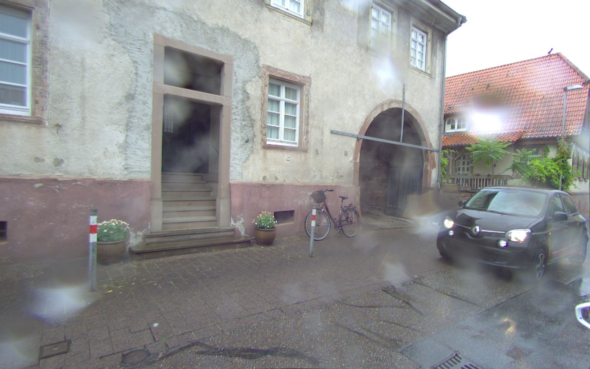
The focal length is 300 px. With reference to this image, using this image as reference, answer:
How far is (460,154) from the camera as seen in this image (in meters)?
20.2

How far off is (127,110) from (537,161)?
17751 mm

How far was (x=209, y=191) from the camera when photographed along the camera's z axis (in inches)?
278

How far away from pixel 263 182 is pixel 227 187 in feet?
2.68

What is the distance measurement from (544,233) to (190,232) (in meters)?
6.21

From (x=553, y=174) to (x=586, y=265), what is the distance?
37.9 ft

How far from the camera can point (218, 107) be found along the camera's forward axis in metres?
6.10

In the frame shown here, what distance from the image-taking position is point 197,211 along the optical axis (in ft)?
20.8

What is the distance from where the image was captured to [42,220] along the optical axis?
433 centimetres

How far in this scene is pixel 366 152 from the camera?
13111 millimetres

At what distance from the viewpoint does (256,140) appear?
21.5 feet

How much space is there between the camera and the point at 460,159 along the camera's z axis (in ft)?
66.4

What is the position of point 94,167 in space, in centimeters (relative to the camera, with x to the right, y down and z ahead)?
(-322, -30, 482)

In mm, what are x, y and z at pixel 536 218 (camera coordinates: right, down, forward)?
(4072, 527, 5162)

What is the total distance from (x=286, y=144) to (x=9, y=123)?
15.4 feet

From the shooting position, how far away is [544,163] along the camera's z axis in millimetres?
14807

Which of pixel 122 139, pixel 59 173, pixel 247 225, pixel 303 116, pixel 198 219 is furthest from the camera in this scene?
pixel 303 116

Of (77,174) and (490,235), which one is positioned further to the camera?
(490,235)

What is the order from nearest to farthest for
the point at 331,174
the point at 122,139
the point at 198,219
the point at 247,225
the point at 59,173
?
the point at 59,173 → the point at 122,139 → the point at 198,219 → the point at 247,225 → the point at 331,174

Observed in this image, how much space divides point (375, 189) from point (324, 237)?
612cm

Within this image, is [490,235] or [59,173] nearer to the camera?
[59,173]

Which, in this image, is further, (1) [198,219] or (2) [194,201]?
(2) [194,201]

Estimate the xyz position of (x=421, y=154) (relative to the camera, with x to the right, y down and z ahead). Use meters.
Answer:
(4.47, -1.12, 10.92)
